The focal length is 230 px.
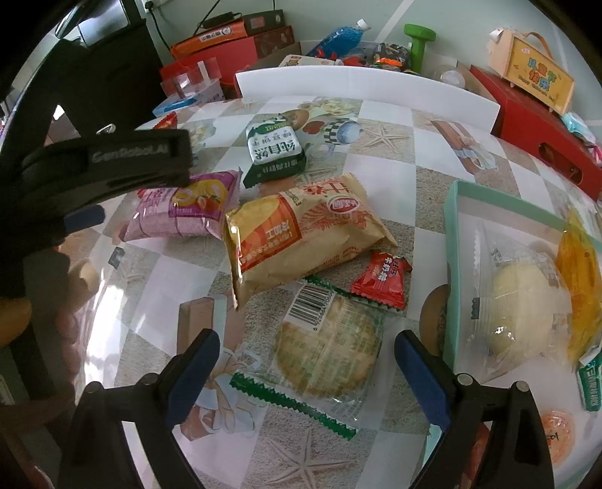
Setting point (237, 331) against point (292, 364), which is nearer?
point (292, 364)

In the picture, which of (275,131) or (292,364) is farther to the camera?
(275,131)

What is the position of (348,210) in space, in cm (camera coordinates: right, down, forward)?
(2.2, -2.8, 11.5)

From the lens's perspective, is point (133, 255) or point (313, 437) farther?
point (133, 255)

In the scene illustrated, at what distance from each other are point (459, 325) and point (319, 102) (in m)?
0.28

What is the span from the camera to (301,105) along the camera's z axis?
235 mm

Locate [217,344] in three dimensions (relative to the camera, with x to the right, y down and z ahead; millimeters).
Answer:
(-45, 40, 108)

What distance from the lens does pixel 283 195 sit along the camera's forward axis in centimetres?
11.6

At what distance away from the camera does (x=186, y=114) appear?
27.9 centimetres

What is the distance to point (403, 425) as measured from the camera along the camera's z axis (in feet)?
0.31

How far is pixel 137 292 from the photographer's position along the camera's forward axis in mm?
152

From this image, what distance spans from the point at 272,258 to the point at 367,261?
0.200 ft

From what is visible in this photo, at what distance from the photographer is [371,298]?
0.11 meters

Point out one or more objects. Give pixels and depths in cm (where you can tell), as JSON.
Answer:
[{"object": "pale bun", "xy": [523, 312]}, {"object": "white board", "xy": [361, 85], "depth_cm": 24.1}, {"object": "green dumbbell", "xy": [420, 41]}, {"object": "clear round cracker pack", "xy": [324, 346]}, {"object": "teal box", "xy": [455, 211], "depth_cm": 11.5}, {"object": "yellow pack", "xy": [581, 275]}]

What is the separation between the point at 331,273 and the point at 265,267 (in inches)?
1.90

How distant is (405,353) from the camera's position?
0.10m

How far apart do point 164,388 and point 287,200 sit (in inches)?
3.89

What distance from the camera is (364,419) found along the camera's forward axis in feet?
0.33
